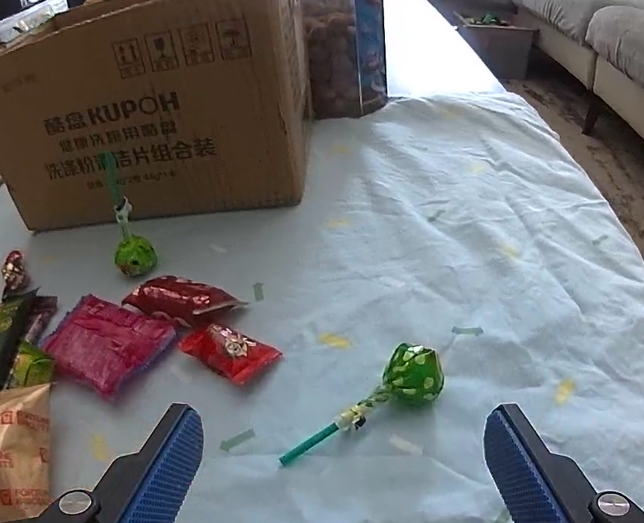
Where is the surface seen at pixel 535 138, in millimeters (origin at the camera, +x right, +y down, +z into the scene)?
(177, -105, 347)

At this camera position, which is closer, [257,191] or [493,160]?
[257,191]

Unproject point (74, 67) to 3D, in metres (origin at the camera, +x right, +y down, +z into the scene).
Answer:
(-0.151, -0.119, 0.234)

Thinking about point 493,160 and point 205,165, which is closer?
point 205,165

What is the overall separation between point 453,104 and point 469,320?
249mm

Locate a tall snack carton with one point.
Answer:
[345,44]

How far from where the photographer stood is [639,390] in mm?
170

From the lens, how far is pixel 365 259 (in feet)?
0.851

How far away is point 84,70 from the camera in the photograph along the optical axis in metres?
0.236

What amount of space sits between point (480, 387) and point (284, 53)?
0.670ft

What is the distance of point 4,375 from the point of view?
202mm

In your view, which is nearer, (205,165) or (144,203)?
(205,165)

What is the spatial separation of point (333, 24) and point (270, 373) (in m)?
0.296

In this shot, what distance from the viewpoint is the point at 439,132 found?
1.223ft

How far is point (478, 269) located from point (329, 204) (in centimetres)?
11.1

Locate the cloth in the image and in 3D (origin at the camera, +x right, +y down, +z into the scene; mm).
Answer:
(487,231), at (98, -18, 262)

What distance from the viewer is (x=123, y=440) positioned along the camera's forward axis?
0.185 meters

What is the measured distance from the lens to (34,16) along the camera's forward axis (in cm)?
52.5

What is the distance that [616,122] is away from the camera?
122.1 centimetres
